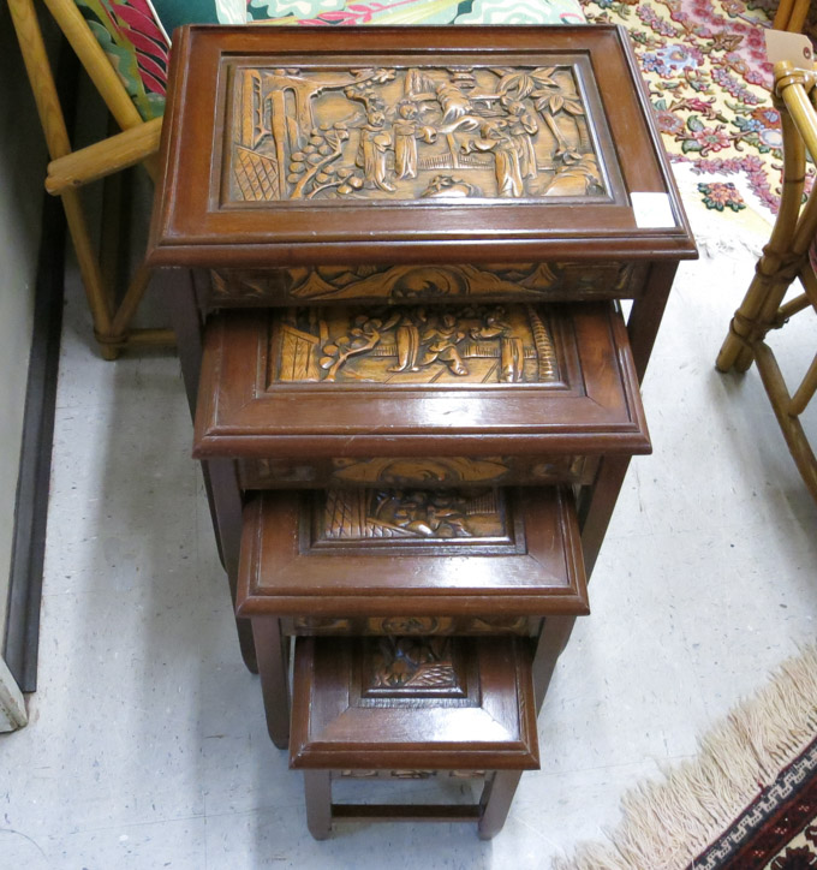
<question>distance camera the nesting table set located at (x=413, y=369)
A) 1.5 metres
B) 3.2 metres</question>
<answer>A) 1.5 metres</answer>
<question>Find which of the spot at pixel (x=597, y=343) and the spot at pixel (x=580, y=656) lies farther from the camera.
A) the spot at pixel (x=580, y=656)
B) the spot at pixel (x=597, y=343)</question>
<answer>A) the spot at pixel (x=580, y=656)</answer>
<question>How far away does the spot at pixel (x=111, y=493) sit from the point where this was shot?
A) 3.5 metres
B) 2.1 metres
C) 10.0 metres
D) 5.9 metres</question>
<answer>B) 2.1 metres</answer>
<question>Find the depth of the spot at pixel (x=180, y=738).
A) 3.5 metres
B) 0.5 metres
C) 0.9 metres
D) 1.8 metres</question>
<answer>D) 1.8 metres</answer>
